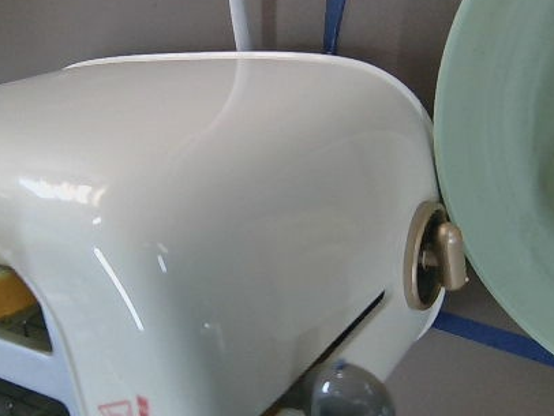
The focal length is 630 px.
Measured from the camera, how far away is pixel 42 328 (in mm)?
187

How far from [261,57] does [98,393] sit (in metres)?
0.158

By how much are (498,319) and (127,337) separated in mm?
182

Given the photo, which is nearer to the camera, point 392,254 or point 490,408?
point 392,254

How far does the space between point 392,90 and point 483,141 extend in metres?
0.038

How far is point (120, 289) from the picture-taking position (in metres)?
0.139

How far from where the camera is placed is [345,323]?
17.9 cm

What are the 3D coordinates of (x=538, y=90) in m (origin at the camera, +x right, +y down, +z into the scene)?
(0.092, -0.041, 0.225)

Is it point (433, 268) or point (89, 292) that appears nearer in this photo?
point (89, 292)

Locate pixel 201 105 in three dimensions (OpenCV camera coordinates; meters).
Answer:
(-0.024, -0.032, 0.198)

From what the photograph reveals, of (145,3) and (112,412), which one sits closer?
(112,412)

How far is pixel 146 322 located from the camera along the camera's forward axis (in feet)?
0.456

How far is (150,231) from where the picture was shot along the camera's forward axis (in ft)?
0.458

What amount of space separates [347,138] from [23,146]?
96mm

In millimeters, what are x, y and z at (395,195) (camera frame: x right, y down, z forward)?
(39, -4, 210)

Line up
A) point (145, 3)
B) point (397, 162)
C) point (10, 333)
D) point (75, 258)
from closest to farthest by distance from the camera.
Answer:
point (75, 258) < point (10, 333) < point (397, 162) < point (145, 3)

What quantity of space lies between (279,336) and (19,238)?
6.7 centimetres

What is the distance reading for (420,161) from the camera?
0.228m

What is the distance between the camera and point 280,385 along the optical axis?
0.154 meters

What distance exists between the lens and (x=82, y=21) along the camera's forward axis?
33.9 centimetres

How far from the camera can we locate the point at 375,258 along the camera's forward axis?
0.195m

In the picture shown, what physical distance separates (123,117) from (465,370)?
0.629ft

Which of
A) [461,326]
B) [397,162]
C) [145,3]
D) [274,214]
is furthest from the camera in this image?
[145,3]
